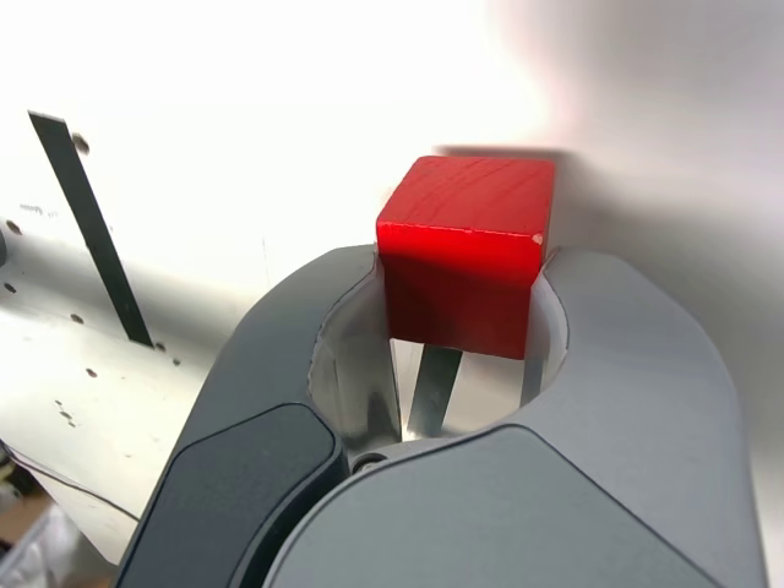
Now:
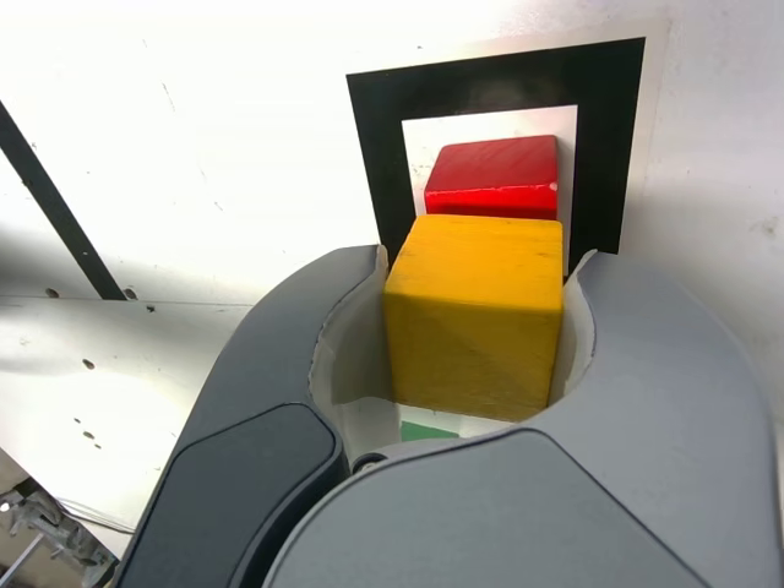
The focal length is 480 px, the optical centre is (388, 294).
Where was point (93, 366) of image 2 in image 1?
[96, 376]
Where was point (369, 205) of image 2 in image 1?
[414, 369]
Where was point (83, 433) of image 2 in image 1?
[61, 412]
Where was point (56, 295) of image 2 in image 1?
[81, 322]
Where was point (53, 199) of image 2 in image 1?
[110, 262]
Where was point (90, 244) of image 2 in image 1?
[134, 302]
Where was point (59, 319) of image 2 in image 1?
[75, 336]
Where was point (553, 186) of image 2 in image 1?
moved
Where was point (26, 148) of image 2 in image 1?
[99, 223]
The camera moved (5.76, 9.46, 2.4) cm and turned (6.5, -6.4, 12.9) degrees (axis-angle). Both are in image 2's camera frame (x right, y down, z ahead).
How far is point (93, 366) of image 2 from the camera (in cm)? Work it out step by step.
Match in image 1: (96, 376)
Lens distortion: small
With the camera's turn undone = (96, 376) rotated by (-6.5, 6.4, -12.9) degrees = (187, 483)
Disparity in y = 483 - 366 = 117 px
Pixels from centre = 483 - 294 = 189 px
Depth = (focal length * move down - pixels from centre * move ahead) / disparity = (480 * 9.46 - 189 * 2.4) / 117 = (4540.8 - 453.6) / 117 = 4087.2 / 117 = 34.9 cm
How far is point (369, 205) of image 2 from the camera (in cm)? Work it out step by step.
Match in image 1: (414, 369)
Lens distortion: small
With the camera's turn undone = (414, 369) rotated by (-6.5, 6.4, -12.9) degrees = (492, 413)
Disparity in y = 413 - 205 = 208 px
Pixels from centre = 413 - 294 = 119 px
Depth = (focal length * move down - pixels from centre * move ahead) / disparity = (480 * 9.46 - 119 * 2.4) / 208 = (4540.8 - 285.6) / 208 = 4255.2 / 208 = 20.5 cm
